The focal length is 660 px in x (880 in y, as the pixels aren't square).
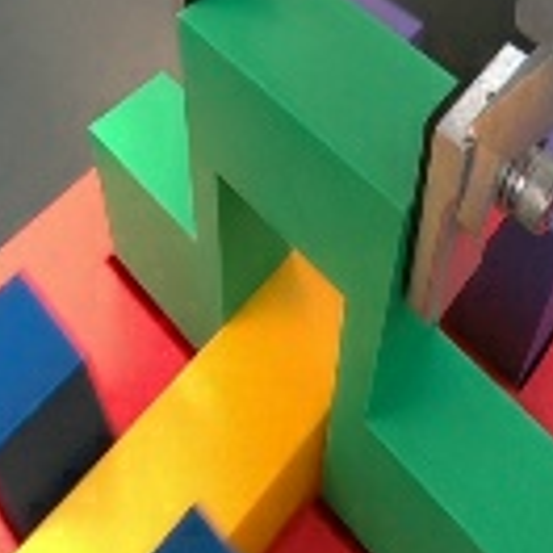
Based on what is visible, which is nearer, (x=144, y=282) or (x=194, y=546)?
(x=194, y=546)

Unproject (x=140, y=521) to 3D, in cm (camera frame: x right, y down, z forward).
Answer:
(-3.5, 4.7, 16.5)

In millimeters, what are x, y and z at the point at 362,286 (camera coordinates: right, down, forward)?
(18, 2, 137)

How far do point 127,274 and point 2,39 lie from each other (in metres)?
0.214

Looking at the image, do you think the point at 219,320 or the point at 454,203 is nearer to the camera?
the point at 454,203

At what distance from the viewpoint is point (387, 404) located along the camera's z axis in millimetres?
161

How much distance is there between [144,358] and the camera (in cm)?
22.2

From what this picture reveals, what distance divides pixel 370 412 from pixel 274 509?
4.0cm

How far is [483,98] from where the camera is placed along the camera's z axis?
0.351 feet

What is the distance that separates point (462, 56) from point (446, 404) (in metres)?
0.221

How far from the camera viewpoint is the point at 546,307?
0.626 feet

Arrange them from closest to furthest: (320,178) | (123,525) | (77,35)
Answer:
(320,178) < (123,525) < (77,35)

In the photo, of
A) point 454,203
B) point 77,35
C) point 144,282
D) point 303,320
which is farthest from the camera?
point 77,35

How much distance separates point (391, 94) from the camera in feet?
0.436

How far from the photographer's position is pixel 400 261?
0.417 feet

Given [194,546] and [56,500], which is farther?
[56,500]

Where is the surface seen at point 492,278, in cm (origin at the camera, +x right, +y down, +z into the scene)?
(6.6, 0.1, 19.8)

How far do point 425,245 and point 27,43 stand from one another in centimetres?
33.4

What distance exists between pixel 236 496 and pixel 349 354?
1.72 inches

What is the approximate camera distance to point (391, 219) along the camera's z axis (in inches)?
4.75

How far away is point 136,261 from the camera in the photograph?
227mm

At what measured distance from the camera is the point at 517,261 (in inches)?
7.39

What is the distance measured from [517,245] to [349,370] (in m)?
0.064
